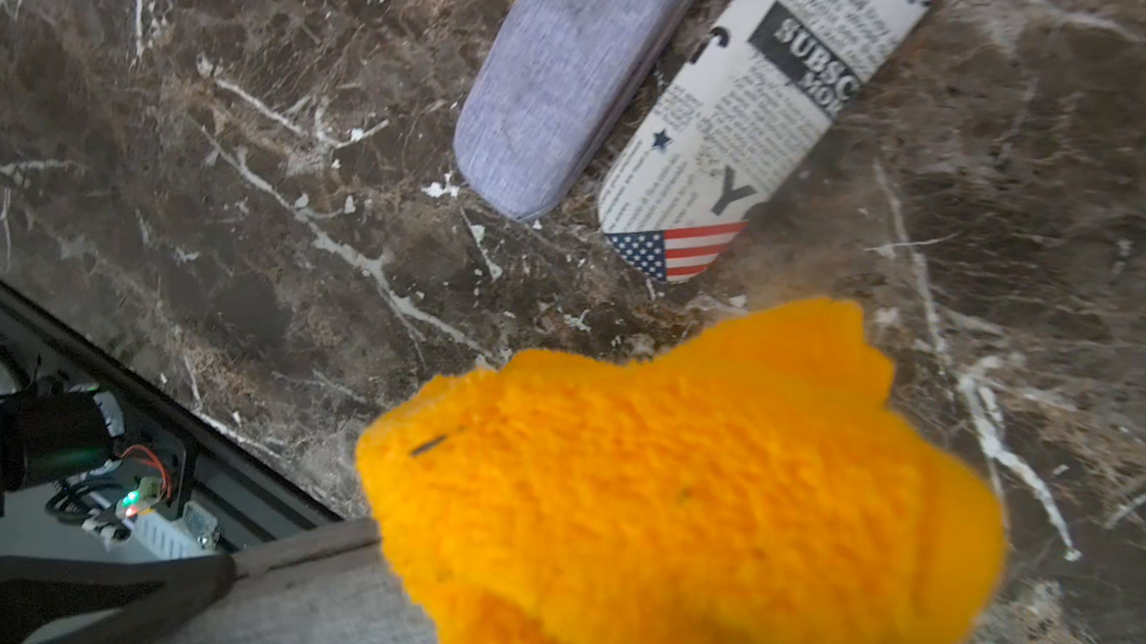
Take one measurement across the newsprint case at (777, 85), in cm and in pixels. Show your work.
True size ≈ 5.8 cm
Edge pixels: (710, 30), (828, 128)
Apparent size = √((828 - 710)² + (128 - 30)²) = 153 px
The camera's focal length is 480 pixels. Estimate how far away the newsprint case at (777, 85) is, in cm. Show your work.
Depth = focal length × true size / apparent size = 480 × 5.8 / 153 = 18.2 cm
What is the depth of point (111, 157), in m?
0.372
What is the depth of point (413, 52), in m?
0.272
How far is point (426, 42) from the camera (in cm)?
26.8
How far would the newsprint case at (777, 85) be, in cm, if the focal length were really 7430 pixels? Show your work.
Depth = focal length × true size / apparent size = 7430 × 5.8 / 153 = 281.7 cm
